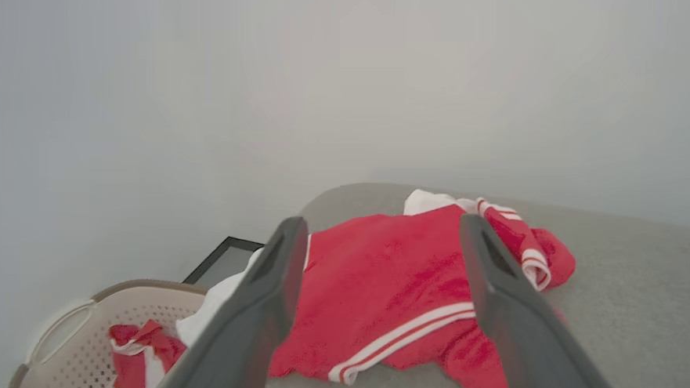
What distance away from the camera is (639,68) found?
0.43 metres

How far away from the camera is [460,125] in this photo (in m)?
0.58

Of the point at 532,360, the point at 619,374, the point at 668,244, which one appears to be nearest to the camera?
the point at 532,360

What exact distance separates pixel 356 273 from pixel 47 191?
0.53m

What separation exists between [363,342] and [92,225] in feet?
1.89

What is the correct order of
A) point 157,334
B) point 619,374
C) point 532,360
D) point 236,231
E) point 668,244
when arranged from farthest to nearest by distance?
1. point 236,231
2. point 157,334
3. point 668,244
4. point 619,374
5. point 532,360

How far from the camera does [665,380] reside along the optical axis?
24.3cm

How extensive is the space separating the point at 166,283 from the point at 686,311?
28.53 inches

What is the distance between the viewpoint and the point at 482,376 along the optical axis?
25.3 centimetres

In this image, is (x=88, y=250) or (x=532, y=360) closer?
(x=532, y=360)

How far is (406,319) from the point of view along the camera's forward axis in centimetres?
27.9

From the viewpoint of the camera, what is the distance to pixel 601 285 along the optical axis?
0.32m

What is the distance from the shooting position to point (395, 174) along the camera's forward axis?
693 mm

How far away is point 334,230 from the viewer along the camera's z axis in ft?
1.24

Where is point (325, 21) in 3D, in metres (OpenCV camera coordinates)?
(-0.031, -0.265, 0.580)

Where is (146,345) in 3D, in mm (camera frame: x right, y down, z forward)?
(-326, 249, 689)

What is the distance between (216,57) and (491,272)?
0.73m

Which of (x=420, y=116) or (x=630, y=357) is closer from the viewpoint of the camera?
(x=630, y=357)

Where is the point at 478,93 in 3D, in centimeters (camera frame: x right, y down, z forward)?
(19.7, -14.8, 54.3)

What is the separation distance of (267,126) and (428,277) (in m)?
0.54

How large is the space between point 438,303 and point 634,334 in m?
0.15

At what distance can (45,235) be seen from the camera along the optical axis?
0.61 meters

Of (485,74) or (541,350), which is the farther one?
(485,74)
